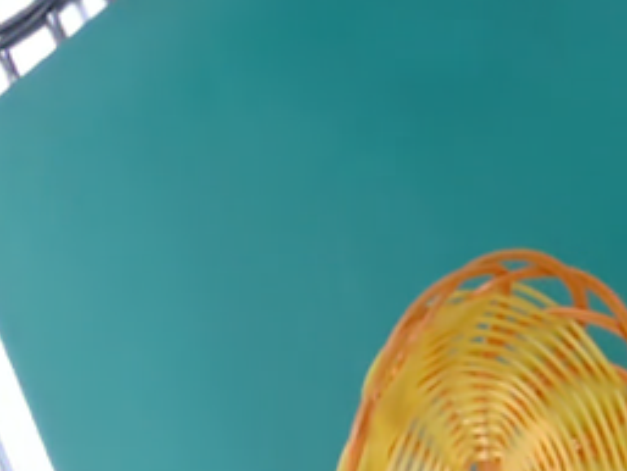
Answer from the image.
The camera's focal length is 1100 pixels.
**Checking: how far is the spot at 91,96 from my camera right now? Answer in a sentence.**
It's 59.3 centimeters away.

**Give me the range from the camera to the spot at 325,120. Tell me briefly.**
52.1 centimeters from the camera.

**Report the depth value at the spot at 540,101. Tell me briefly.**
46.7 centimeters from the camera.

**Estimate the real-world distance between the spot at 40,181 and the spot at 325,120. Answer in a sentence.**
My estimate is 18.4 centimeters.

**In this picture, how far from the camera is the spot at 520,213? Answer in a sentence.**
It's 47.4 centimeters away.

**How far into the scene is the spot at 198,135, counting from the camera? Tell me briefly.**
Approximately 55.9 centimeters.

